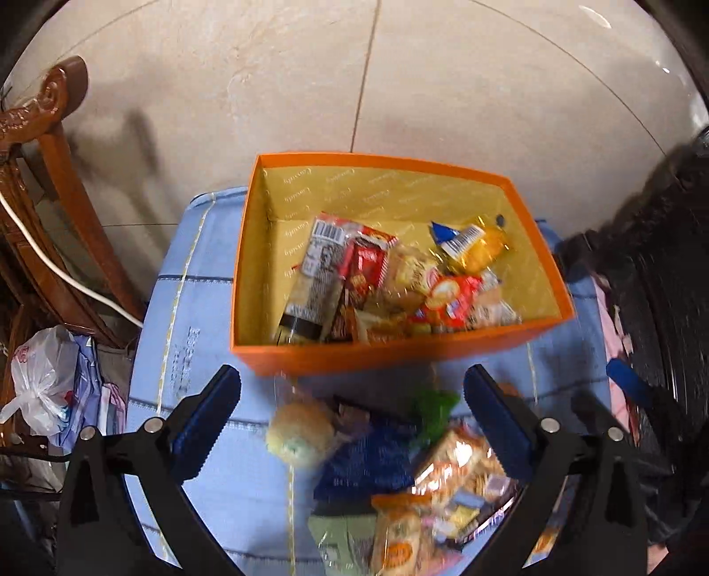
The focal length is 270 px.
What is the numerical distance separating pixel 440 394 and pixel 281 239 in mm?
270

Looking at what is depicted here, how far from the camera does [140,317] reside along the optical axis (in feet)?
1.056

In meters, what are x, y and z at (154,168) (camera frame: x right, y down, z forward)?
(-0.304, -0.190, 0.306)

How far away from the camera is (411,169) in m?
0.305

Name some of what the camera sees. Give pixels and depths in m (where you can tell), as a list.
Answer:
- carved wooden chair [58, 133]
- white plastic bag [40, 381]
- red pack [457, 297]: 0.272 m
- orange box [390, 355]
- wrapped bun [299, 432]: 0.201 m
- yellow pack [481, 253]: 0.290 m

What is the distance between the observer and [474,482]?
0.222 metres

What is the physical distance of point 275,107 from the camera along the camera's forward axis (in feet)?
0.836

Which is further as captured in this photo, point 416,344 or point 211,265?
point 211,265

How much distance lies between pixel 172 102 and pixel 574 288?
715 mm

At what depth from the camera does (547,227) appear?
1.304 feet

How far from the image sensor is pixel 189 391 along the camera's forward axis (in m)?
0.247

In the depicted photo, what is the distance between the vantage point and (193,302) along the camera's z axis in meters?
0.293

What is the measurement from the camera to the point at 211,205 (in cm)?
35.8

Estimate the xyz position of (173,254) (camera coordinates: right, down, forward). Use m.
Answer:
(-0.248, -0.053, 0.318)

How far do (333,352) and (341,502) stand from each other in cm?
15.9

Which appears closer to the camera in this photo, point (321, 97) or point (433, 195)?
point (321, 97)

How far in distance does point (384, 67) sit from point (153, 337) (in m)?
0.403

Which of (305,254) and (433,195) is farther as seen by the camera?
(433,195)
